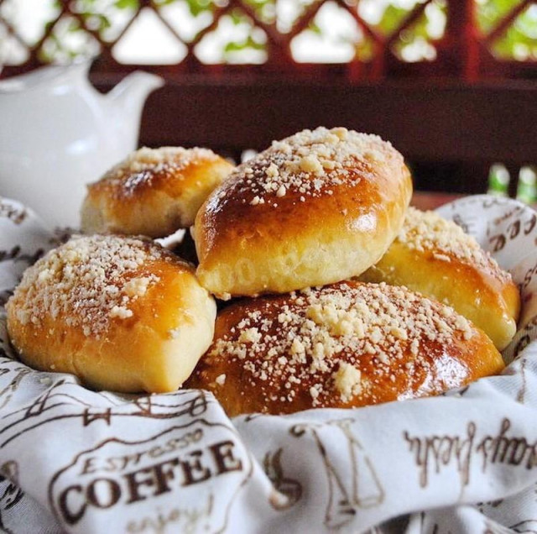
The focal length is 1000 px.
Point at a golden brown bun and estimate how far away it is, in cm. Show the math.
Location: (339, 349)
Opposite edges: (198, 364), (490, 342)
Apparent span = √((490 - 198)² + (364 - 342)²) = 293 px
Real span ≈ 10.4 cm
Depth = focal length · real span / apparent span = 1000 · 10.4 / 293 = 35.5 cm
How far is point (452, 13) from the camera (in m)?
0.814
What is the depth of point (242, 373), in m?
0.351
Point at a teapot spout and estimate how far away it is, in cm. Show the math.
Location: (132, 102)
Opposite edges: (123, 138), (142, 70)
Apparent span = √((142 - 123)² + (138 - 70)²) = 71 px
Real span ≈ 4.3 cm
Depth = focal length · real span / apparent span = 1000 · 4.3 / 71 = 60.6 cm
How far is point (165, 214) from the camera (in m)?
0.411
